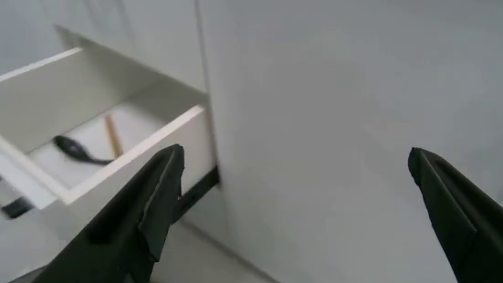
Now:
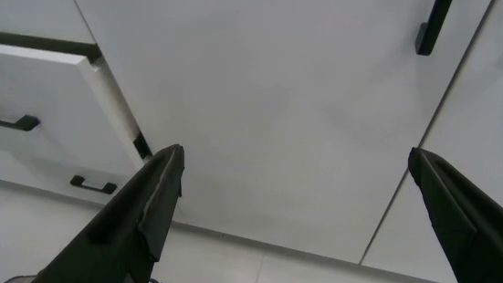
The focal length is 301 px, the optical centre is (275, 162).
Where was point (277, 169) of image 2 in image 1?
[331, 243]
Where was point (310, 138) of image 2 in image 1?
[373, 232]
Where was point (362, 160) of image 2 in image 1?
[419, 270]
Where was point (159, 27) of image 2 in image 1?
[266, 103]
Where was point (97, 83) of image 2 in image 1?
[197, 121]
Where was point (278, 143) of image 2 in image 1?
[340, 224]
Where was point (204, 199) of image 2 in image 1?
[253, 238]
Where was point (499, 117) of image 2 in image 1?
out of view
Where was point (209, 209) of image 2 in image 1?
[254, 248]
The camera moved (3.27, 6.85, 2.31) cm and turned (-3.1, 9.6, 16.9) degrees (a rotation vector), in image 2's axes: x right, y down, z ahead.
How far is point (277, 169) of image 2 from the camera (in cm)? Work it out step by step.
Same point in image 1: (331, 243)
Lens distortion: small
Corrected for the turn = (331, 243) rotated by (3.1, -9.6, -16.9) degrees = (298, 213)
Parallax in y = 213 - 169 = 44 px
Pixels from centre = 213 - 162 = 51 px
Depth = (focal length * move down - pixels from centre * move ahead) / parallax = (301 * 6.85 - 51 * 2.31) / 44 = (2061.85 - 117.81) / 44 = 1944.04 / 44 = 44.2 cm
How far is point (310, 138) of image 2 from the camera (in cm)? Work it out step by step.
Same point in image 1: (373, 232)
Lens distortion: small
Corrected for the turn = (373, 232) rotated by (3.1, -9.6, -16.9) degrees = (332, 190)
Parallax in y = 190 - 138 = 52 px
Pixels from centre = 190 - 162 = 28 px
Depth = (focal length * move down - pixels from centre * move ahead) / parallax = (301 * 6.85 - 28 * 2.31) / 52 = (2061.85 - 64.68) / 52 = 1997.17 / 52 = 38.4 cm
